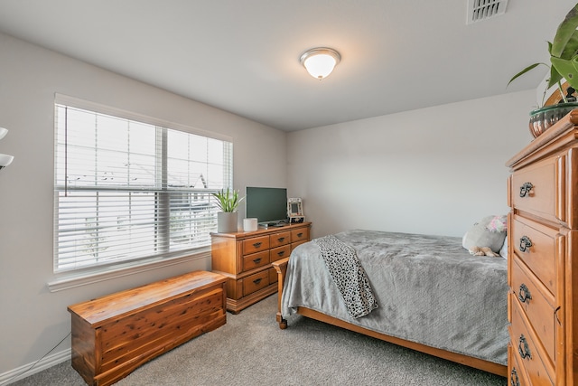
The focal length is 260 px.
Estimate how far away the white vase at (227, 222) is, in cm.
327.0
